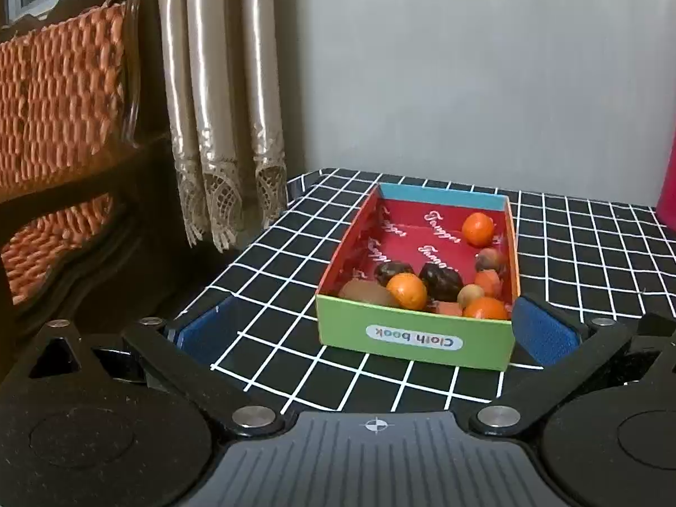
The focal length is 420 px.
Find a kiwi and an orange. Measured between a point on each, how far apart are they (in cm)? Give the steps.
Kiwi: at (364, 293), depth: about 34.6 cm
Orange: at (405, 290), depth: about 36.7 cm
Gap in the image plane: about 3.6 cm
Depth gap = 36.7 - 34.6 = 2.1 cm
Straight-line distance = sqrt(gap in the image plane^2 + depth gap^2) = sqrt(3.6^2 + 2.1^2) = 4.2 cm
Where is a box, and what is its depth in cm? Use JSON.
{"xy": [415, 341], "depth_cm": 32.0}
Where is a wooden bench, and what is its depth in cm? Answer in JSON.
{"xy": [36, 122], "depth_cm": 78.2}
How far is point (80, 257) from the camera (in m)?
0.61
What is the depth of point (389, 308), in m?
0.31
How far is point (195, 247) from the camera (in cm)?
76.1
